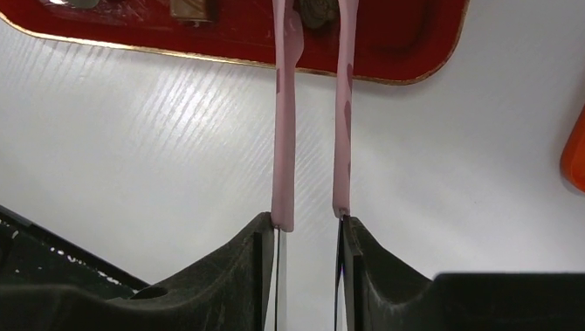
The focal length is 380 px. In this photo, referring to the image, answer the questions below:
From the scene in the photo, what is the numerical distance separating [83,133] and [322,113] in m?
0.149

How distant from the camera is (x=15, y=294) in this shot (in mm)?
36

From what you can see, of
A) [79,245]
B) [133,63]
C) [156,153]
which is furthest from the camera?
[79,245]

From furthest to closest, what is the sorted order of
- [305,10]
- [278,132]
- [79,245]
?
[79,245]
[305,10]
[278,132]

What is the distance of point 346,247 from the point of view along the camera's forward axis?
0.106 meters

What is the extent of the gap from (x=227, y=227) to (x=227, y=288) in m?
0.195

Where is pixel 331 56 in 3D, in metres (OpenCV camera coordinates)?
(0.022, -0.060, 0.210)

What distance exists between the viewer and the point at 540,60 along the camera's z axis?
0.210m

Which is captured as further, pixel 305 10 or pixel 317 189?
pixel 317 189

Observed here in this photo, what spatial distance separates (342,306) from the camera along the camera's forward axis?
292mm

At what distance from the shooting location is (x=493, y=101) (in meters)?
0.222

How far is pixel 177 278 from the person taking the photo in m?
0.088

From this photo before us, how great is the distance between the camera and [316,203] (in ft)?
0.842

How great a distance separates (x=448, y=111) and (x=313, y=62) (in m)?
0.089

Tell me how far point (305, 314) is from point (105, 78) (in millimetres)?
218

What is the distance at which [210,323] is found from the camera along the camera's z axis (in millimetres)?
62

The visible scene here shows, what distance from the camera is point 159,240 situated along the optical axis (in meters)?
0.276

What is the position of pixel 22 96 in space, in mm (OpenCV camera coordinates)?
(-160, -41, 238)

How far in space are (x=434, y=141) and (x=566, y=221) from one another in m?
0.120

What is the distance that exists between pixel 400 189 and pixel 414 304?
0.715ft

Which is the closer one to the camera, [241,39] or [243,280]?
[243,280]

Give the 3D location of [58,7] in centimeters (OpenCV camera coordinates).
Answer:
(-12.3, -8.3, 21.2)

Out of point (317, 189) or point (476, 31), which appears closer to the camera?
point (476, 31)
